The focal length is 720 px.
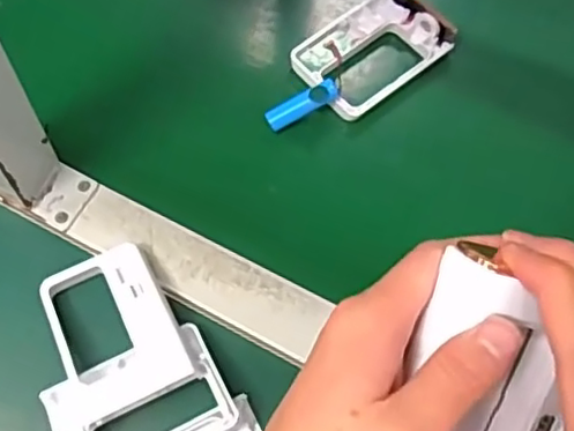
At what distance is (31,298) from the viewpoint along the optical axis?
0.414 meters

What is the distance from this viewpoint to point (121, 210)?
45.1 centimetres

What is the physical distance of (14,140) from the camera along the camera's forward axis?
0.396 m

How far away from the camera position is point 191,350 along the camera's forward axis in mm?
397

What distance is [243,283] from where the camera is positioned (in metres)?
0.435

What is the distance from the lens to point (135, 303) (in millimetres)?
407

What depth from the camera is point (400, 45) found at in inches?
20.57

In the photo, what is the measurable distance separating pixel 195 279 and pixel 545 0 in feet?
1.202

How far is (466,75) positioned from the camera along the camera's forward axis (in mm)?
589

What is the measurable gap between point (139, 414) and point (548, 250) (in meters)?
0.240

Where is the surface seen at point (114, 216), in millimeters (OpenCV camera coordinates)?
(-110, 1, 448)

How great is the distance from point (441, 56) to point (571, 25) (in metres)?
0.147

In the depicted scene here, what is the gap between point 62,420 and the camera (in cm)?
38.9

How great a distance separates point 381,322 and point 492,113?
0.385m

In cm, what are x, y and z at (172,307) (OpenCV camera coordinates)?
(-6.7, 5.3, 41.6)

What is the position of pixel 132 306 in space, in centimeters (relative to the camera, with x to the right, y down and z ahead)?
(-8.8, 5.1, 40.6)
